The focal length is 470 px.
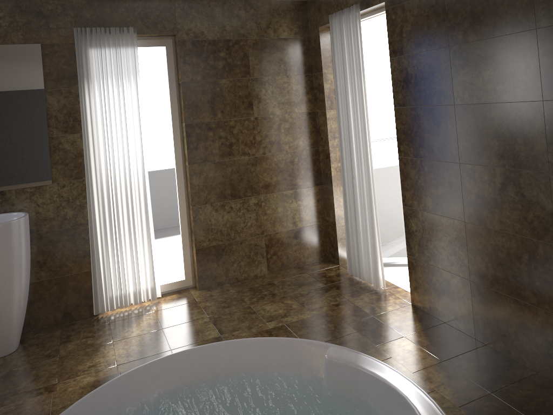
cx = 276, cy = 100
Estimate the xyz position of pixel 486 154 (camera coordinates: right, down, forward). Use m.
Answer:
(1.19, 0.31, 2.65)

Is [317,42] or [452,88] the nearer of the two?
[452,88]

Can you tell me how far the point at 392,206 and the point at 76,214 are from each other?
8.85ft

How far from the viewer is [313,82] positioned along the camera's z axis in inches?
177

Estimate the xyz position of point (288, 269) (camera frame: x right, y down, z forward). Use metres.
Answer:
(0.11, 1.56, 4.30)

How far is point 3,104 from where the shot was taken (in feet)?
11.3

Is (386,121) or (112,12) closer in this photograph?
(112,12)

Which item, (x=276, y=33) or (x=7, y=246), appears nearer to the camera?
(x=7, y=246)

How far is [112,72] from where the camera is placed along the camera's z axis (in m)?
3.77

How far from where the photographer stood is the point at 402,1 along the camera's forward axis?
3.21m

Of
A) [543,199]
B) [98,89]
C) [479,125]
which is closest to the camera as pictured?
[543,199]

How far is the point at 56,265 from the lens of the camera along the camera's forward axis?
355 centimetres

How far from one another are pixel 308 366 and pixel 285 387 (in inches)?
6.8

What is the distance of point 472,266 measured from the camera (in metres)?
2.81

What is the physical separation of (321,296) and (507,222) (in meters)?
1.65

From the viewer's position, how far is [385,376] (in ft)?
7.19

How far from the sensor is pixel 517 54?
7.94 ft

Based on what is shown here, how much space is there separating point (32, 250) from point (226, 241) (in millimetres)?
1512

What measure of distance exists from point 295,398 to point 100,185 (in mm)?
2158

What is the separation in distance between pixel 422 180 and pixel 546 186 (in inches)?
36.0

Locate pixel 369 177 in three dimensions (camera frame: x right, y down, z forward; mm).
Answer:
(726, 607, 3659)

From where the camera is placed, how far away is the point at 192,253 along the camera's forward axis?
409cm

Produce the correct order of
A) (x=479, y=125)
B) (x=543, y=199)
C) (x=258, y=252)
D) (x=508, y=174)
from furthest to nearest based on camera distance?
(x=258, y=252), (x=479, y=125), (x=508, y=174), (x=543, y=199)
